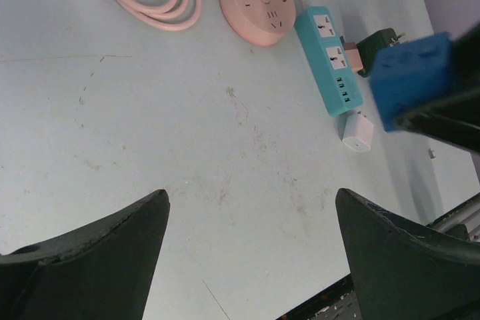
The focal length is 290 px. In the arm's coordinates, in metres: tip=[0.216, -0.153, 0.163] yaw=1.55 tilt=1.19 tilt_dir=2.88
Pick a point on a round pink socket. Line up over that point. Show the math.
Round pink socket: at (259, 17)
Where the gripper would land: (170, 212)
Offset right in the picture: about 0.084 m
Offset up in the picture: about 0.239 m
Picture right, in the arm's axes = (cos(yaw), sin(yaw)) = (cos(1.55), sin(1.55)) = (0.021, 1.000)
Picture up, in the arm's axes = (-sin(yaw), cos(yaw)) = (-1.000, 0.021)
Move = offset right * picture right + offset up * picture up = 0.084 * (0.021, 1.000) + 0.239 * (-1.000, 0.021) = (-0.237, 0.089) m
Target = tip + move = (0.216, -0.153) + (-0.237, 0.089) = (-0.021, -0.064) m
Length of the move = sqrt((-0.237)^2 + 0.089^2) = 0.253 m
Lined up to begin with (within 0.02 m)? 0.253 >= 0.02, so no
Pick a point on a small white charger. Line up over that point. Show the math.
Small white charger: at (358, 131)
Where the gripper would land: (170, 212)
Offset right in the picture: about 0.256 m
Offset up in the picture: about 0.120 m
Picture right, in the arm's axes = (cos(yaw), sin(yaw)) = (cos(1.55), sin(1.55)) = (0.021, 1.000)
Picture up, in the arm's axes = (-sin(yaw), cos(yaw)) = (-1.000, 0.021)
Move = offset right * picture right + offset up * picture up = 0.256 * (0.021, 1.000) + 0.120 * (-1.000, 0.021) = (-0.115, 0.259) m
Target = tip + move = (0.216, -0.153) + (-0.115, 0.259) = (0.101, 0.106) m
Length of the move = sqrt((-0.115)^2 + 0.259^2) = 0.283 m
Lined up to begin with (within 0.02 m)? 0.283 >= 0.02, so no
